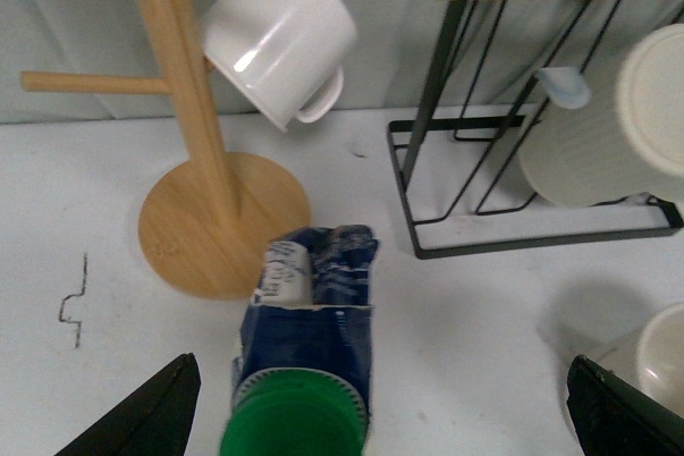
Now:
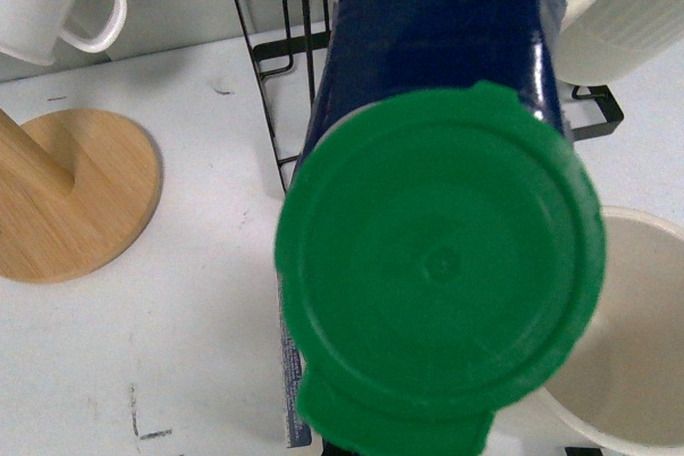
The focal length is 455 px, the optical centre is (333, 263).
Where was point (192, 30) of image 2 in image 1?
[339, 100]
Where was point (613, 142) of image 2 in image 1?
[677, 243]
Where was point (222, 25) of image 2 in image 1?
[362, 99]
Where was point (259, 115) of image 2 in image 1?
[390, 179]
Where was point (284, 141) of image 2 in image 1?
[413, 205]
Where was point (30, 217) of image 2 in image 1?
[203, 241]
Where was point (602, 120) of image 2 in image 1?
[666, 225]
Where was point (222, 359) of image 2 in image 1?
hidden
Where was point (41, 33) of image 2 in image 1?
[293, 113]
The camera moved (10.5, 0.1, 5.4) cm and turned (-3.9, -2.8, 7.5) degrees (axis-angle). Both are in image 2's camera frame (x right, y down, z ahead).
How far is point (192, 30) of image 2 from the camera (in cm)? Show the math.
In image 1: (339, 100)
Lens distortion: small
Corrected for the turn = (339, 100) rotated by (3.9, 2.8, -7.5) degrees = (338, 63)
Shift in x = 338 - 192 = 146 px
Pixels from centre = 338 - 333 = 5 px
Depth = (focal length · move right - pixels from centre · move ahead) / shift = (455 · 10.5 - 5 · 5.4) / 146 = (4777.5 - 27) / 146 = 4750.5 / 146 = 32.5 cm
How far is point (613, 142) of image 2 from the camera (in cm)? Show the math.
In image 1: (677, 243)
Lens distortion: small
Corrected for the turn = (677, 243) rotated by (3.9, 2.8, -7.5) degrees = (709, 162)
Shift in x = 709 - 613 = 96 px
Pixels from centre = 709 - 333 = 376 px
Depth = (focal length · move right - pixels from centre · move ahead) / shift = (455 · 10.5 - 376 · 5.4) / 96 = (4777.5 - 2030.4) / 96 = 2747.1 / 96 = 28.6 cm
